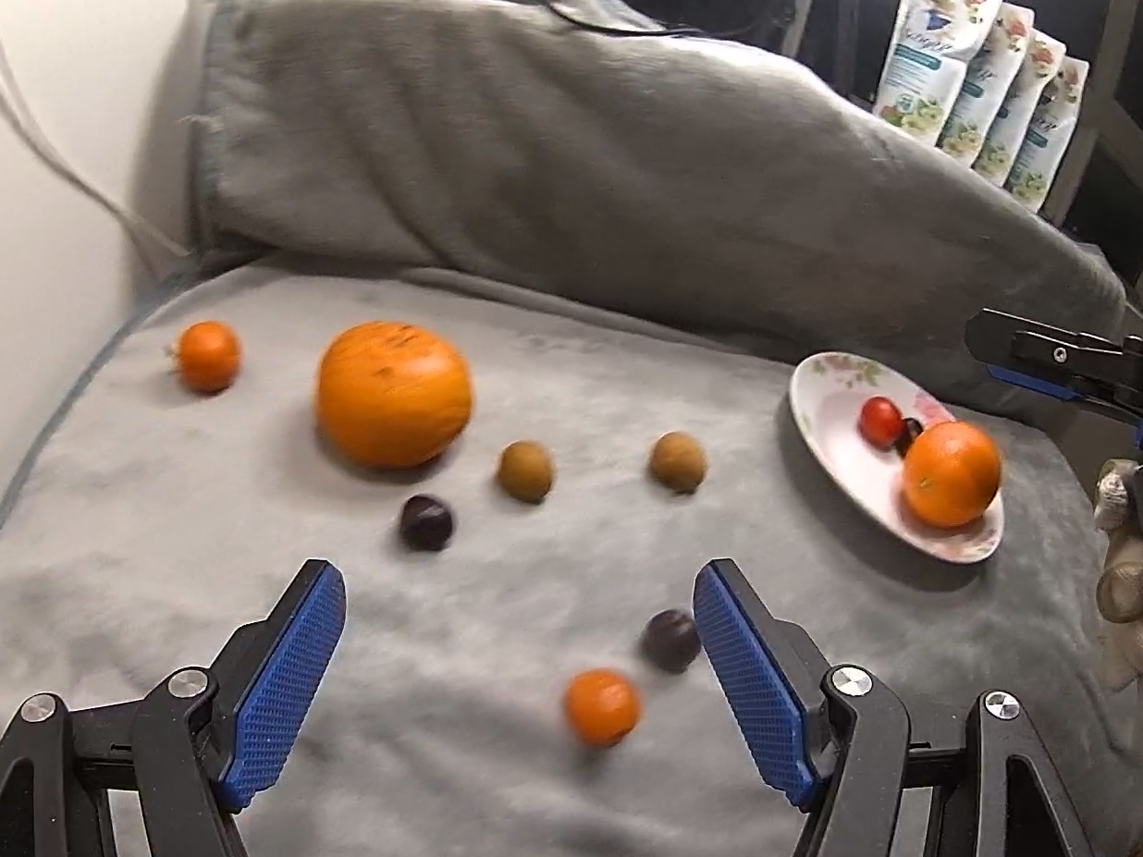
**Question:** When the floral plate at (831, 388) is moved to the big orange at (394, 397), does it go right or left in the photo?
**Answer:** left

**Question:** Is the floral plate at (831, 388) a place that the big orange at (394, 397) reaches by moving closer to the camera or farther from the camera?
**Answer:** farther

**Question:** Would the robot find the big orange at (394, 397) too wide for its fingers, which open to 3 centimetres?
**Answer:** yep

